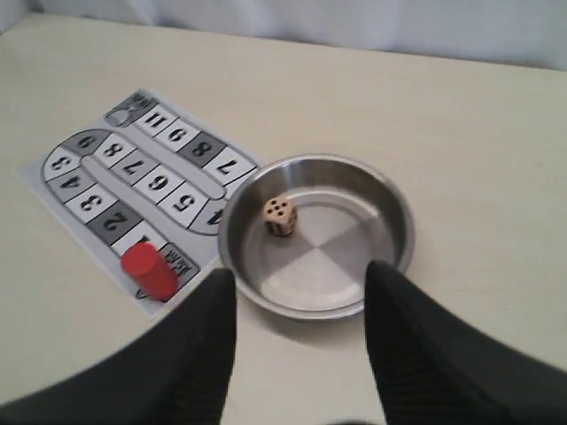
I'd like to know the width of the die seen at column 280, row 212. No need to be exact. 4 centimetres
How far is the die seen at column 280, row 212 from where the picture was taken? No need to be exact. 43 centimetres
